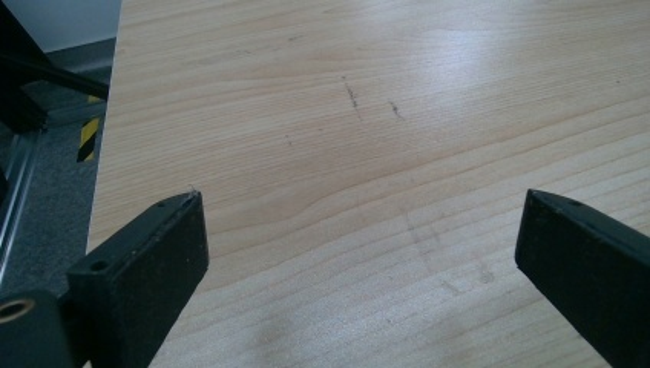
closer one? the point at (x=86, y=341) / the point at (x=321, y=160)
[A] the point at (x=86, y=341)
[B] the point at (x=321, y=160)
[A]

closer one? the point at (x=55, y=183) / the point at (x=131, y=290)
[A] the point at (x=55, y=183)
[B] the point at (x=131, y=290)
[B]

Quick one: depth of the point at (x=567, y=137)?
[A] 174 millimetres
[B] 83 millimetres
[A]

